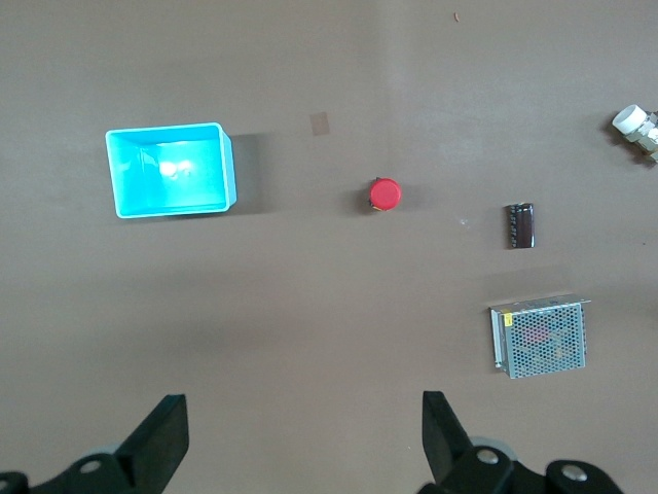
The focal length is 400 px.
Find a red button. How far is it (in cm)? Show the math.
Position in the image: (385, 189)
Edges: (386, 178), (386, 210)
Span in pixels = 210 − 178 = 32 px
Real span ≈ 3.9 cm
Distance = focal length × real span / span in pixels = 400 × 3.9 / 32 = 48.8 cm
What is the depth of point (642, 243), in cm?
57.7
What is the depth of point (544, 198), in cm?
56.8
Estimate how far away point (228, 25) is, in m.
0.534
